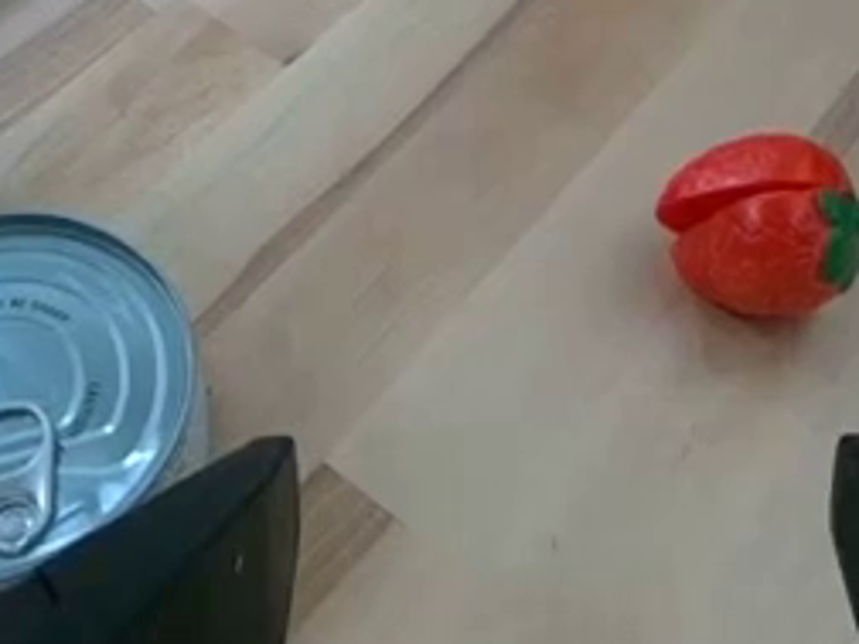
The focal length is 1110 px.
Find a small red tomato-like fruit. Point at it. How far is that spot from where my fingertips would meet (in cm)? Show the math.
Where the fingertips would meet: pixel (575, 476), depth ~ 11.0 cm
Small red tomato-like fruit: pixel (772, 158), depth ~ 26.6 cm
Ahead = object depth - fingertip depth = 26.6 - 11.0 = 15.6 cm
Right of the fingertips ~ 6.2 cm
Down from the fingertips ~ -4.9 cm
Total distance = sqrt(ahead**2 + right**2 + down**2) = sqrt(15.6**2 + 6.2**2 + (-4.9)**2) = 17.5 cm
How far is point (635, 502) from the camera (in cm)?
26.0
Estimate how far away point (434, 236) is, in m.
0.294
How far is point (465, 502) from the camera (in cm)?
25.8
